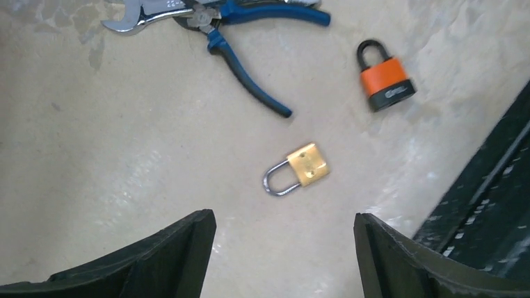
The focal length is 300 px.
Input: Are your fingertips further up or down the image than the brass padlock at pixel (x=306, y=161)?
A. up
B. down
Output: B. down
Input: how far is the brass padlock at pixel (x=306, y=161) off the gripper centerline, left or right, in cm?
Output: Right 1.5 centimeters.
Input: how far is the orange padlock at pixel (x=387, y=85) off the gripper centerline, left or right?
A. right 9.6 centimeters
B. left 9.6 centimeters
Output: A. right 9.6 centimeters
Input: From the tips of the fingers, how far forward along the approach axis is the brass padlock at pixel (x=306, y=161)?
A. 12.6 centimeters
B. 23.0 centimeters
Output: A. 12.6 centimeters
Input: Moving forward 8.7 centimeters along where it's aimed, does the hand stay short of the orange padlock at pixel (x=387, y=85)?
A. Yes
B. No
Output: A. Yes
